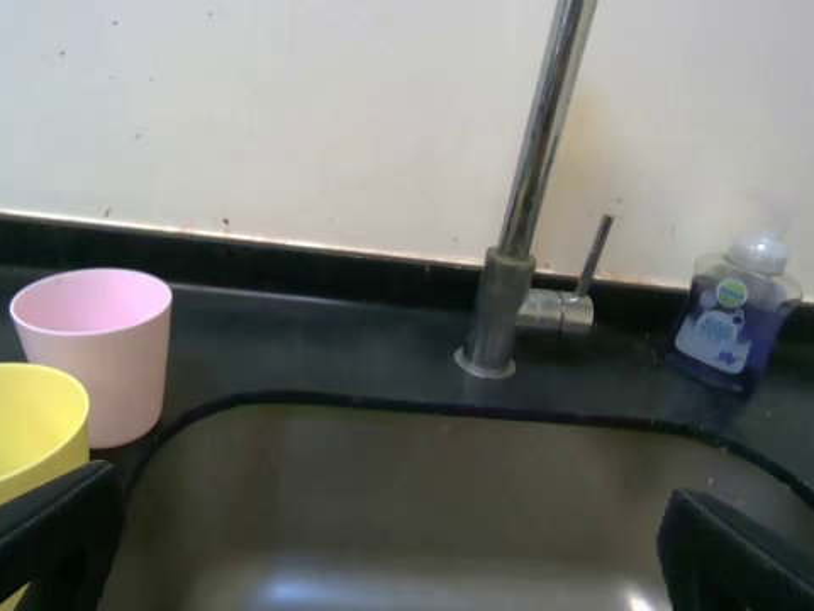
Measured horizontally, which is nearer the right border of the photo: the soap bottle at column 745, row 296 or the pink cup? the soap bottle
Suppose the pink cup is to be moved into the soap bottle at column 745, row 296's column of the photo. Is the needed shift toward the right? yes
